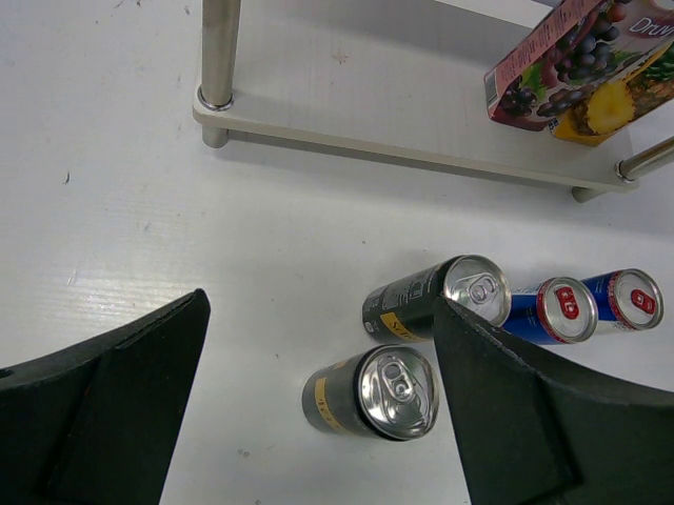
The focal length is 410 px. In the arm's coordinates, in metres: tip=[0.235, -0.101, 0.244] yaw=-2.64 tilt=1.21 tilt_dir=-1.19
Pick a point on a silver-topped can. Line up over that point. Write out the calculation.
Silver-topped can: pixel (553, 310)
Where the gripper would land: (246, 351)
Gap right in the image ~ 0.212 m
Gap up in the image ~ 0.029 m
Image right, in the arm's axes = (cos(yaw), sin(yaw)) = (cos(-2.64), sin(-2.64)) = (-0.877, -0.481)
Image up, in the arm's axes = (-sin(yaw), cos(yaw)) = (0.481, -0.877)
Move = gap right * image right + gap up * image up = 0.212 * (-0.877, -0.481) + 0.029 * (0.481, -0.877) = (-0.172, -0.127) m
New position = tip + move = (0.235, -0.101) + (-0.172, -0.127) = (0.063, -0.228) m
Length of the move = sqrt((-0.172)**2 + (-0.127)**2) = 0.214 m
Lined up before moving (within 0.02 m)? 0.214 >= 0.02, so no
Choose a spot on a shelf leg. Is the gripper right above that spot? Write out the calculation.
Shelf leg: pixel (218, 32)
Where the gripper would land: (246, 351)
Gap right in the image ~ -0.051 m
Gap up in the image ~ 0.194 m
Image right, in the arm's axes = (cos(yaw), sin(yaw)) = (cos(-2.64), sin(-2.64)) = (-0.877, -0.481)
Image up, in the arm's axes = (-sin(yaw), cos(yaw)) = (0.481, -0.877)
Move = gap right * image right + gap up * image up = -0.051 * (-0.877, -0.481) + 0.194 * (0.481, -0.877) = (0.138, -0.146) m
New position = tip + move = (0.235, -0.101) + (0.138, -0.146) = (0.373, -0.247) m
Length of the move = sqrt(0.138**2 + (-0.146)**2) = 0.201 m
Lined up (within 0.02 m)? 0.201 >= 0.02, so no
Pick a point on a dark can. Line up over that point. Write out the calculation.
Dark can: pixel (380, 394)
Where the gripper would land: (246, 351)
Gap right in the image ~ 0.065 m
Gap up in the image ~ -0.032 m
Image right, in the arm's axes = (cos(yaw), sin(yaw)) = (cos(-2.64), sin(-2.64)) = (-0.877, -0.481)
Image up, in the arm's axes = (-sin(yaw), cos(yaw)) = (0.481, -0.877)
Move = gap right * image right + gap up * image up = 0.065 * (-0.877, -0.481) + (-0.032) * (0.481, -0.877) = (-0.072, -0.003) m
New position = tip + move = (0.235, -0.101) + (-0.072, -0.003) = (0.163, -0.104) m
Length of the move = sqrt((-0.072)**2 + (-0.003)**2) = 0.072 m
Lined up before moving (within 0.02 m)? 0.072 >= 0.02, so no
